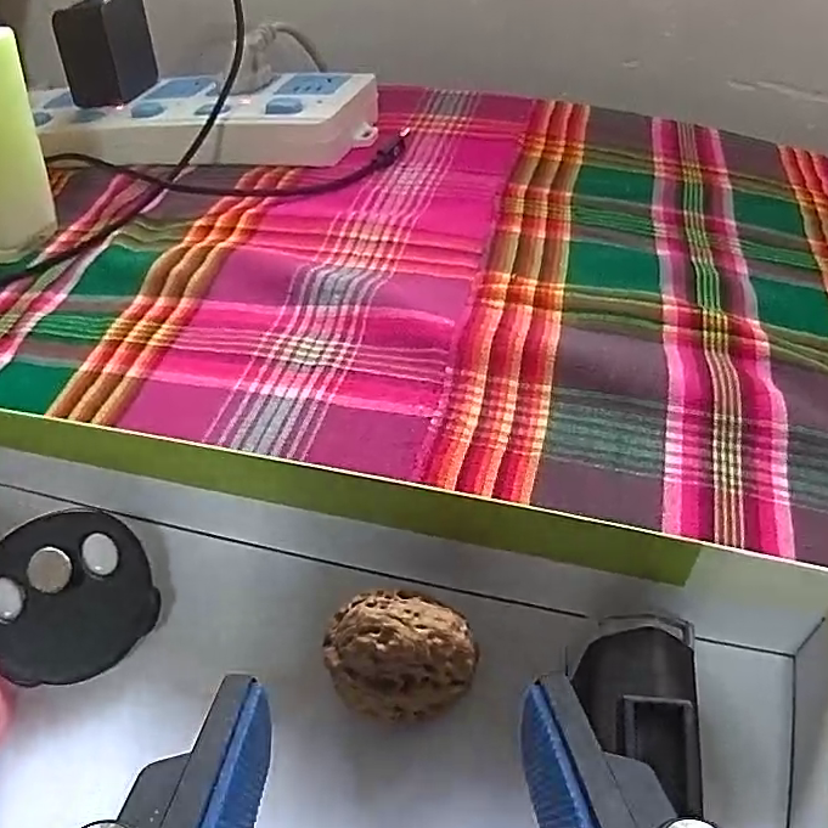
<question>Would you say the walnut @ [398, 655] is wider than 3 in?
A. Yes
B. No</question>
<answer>B. No</answer>
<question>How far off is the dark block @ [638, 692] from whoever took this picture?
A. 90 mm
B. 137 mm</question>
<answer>B. 137 mm</answer>
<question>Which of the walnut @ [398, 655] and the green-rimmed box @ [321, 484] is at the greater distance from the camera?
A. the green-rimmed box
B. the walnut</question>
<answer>A. the green-rimmed box</answer>
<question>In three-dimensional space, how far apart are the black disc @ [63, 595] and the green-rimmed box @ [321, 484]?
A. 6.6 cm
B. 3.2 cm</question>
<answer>A. 6.6 cm</answer>
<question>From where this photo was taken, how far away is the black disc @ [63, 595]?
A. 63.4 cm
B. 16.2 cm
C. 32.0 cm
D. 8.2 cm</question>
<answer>B. 16.2 cm</answer>
